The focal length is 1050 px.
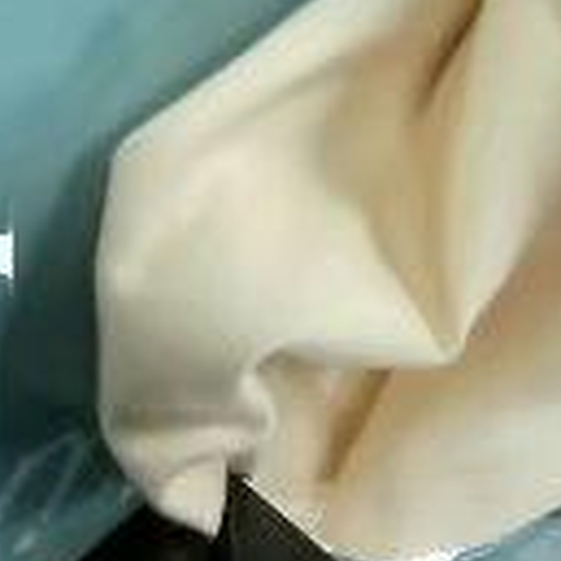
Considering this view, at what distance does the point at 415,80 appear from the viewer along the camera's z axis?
154mm

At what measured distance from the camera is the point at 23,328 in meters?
0.132

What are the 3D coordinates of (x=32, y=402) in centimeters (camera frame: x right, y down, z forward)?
(-3.3, 1.6, 13.9)

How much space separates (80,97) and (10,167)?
1.1 cm

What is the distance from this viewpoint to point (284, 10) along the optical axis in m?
0.138

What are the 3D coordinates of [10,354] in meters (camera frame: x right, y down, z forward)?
(-0.035, 0.009, 0.132)

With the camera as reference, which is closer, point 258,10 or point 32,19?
point 32,19

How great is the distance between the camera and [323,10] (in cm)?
13.8

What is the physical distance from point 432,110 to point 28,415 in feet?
0.239

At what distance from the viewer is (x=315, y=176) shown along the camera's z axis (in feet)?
0.480

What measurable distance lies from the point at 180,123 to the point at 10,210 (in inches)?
0.92

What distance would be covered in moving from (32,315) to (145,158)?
0.025 m

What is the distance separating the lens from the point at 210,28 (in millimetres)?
130

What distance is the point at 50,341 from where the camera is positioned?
0.136 meters

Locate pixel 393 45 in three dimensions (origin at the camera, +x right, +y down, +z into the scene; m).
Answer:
(0.016, -0.032, 0.148)

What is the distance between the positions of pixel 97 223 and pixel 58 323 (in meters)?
0.015

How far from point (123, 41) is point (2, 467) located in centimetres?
6.0

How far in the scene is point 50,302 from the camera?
5.23 inches

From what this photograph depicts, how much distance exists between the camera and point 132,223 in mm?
130

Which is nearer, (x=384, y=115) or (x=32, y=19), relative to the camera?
(x=32, y=19)

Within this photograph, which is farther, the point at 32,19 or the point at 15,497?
the point at 15,497
